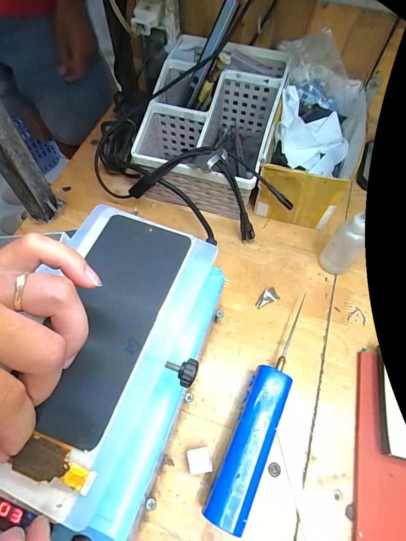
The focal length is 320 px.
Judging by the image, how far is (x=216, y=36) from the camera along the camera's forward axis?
0.360m

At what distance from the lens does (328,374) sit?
12.69 inches

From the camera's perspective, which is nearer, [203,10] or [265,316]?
[265,316]

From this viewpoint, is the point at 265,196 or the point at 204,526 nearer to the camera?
the point at 204,526

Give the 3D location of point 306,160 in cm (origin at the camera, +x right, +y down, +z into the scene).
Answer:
(12.3, -13.1, 37.7)

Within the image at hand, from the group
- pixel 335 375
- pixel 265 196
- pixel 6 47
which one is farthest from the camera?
pixel 6 47

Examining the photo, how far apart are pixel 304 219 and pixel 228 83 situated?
192 millimetres

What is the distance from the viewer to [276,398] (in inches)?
11.20

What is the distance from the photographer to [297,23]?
0.400m

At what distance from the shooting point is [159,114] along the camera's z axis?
0.386 metres

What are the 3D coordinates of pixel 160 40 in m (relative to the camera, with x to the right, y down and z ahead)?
(-0.055, -0.294, 0.405)

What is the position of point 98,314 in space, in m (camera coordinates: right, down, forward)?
(-0.070, 0.030, 0.212)

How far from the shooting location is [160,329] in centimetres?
21.2

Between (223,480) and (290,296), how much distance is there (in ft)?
0.639

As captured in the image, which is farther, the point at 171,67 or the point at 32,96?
the point at 32,96

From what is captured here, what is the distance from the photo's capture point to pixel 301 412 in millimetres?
306

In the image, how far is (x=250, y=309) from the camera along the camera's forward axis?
14.06 inches

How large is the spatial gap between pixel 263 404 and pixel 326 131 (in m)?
0.327

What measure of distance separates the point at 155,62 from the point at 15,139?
8.74 inches

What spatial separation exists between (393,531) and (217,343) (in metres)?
0.210

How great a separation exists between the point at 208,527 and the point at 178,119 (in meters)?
0.419

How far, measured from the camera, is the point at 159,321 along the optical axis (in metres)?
0.211

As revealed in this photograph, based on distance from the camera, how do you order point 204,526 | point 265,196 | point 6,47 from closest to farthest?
point 204,526 < point 265,196 < point 6,47
